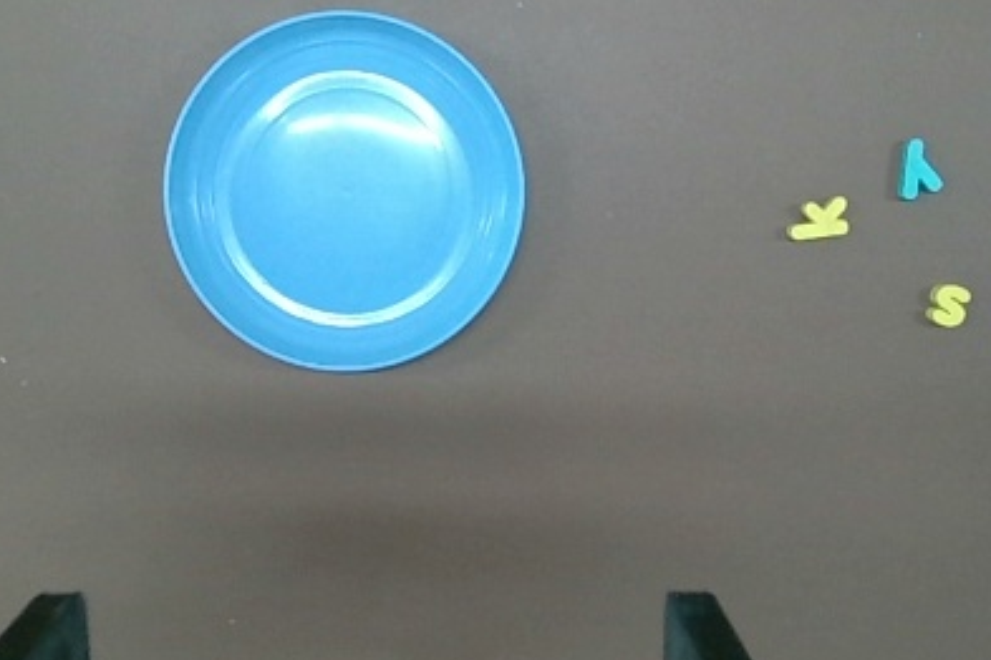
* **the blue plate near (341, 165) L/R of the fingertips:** left
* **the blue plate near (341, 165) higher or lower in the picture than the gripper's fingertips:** higher
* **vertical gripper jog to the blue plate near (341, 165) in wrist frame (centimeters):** up 7.3
